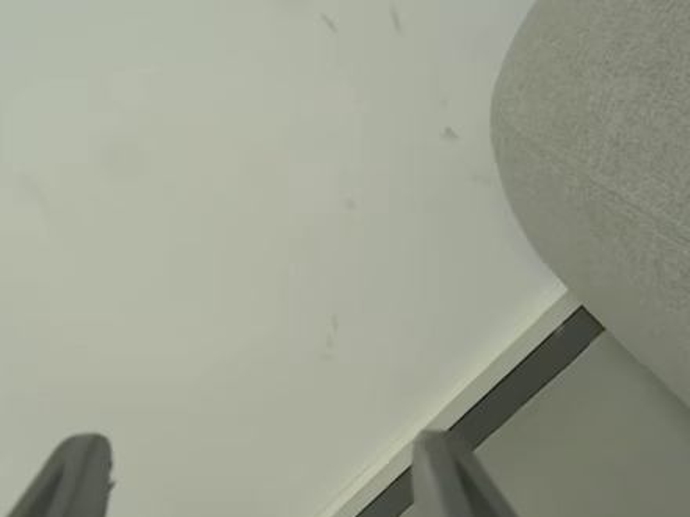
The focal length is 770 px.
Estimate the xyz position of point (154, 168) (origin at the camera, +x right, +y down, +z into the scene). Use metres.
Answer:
(-0.144, -0.067, 0.596)

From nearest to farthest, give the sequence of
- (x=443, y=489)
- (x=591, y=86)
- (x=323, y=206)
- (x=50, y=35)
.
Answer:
(x=443, y=489) < (x=591, y=86) < (x=50, y=35) < (x=323, y=206)

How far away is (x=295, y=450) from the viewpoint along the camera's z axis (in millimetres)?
721

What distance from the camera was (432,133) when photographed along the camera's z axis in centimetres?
62.3

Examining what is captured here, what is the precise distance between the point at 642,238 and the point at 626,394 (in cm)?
38.5

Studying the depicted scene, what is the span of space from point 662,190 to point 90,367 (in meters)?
0.50

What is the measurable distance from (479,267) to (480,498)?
1.942 feet

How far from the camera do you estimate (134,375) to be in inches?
25.97

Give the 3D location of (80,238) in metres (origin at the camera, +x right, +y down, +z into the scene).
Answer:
(-0.208, -0.016, 0.606)

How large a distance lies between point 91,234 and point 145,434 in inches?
7.75

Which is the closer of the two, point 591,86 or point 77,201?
point 591,86

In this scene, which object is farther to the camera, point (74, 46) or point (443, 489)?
point (74, 46)

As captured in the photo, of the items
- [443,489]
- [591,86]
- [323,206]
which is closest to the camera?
[443,489]

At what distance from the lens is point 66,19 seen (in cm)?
54.8

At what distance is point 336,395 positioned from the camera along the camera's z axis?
703 millimetres

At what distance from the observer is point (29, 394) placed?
649 millimetres

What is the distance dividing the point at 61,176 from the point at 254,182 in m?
0.14

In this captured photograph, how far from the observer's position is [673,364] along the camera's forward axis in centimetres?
33.8

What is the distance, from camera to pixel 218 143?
597 mm

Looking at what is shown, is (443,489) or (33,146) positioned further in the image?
(33,146)

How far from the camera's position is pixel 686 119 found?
0.30m

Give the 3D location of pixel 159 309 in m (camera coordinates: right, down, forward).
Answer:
(-0.156, 0.041, 0.641)

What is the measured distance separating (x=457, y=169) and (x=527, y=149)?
221 mm
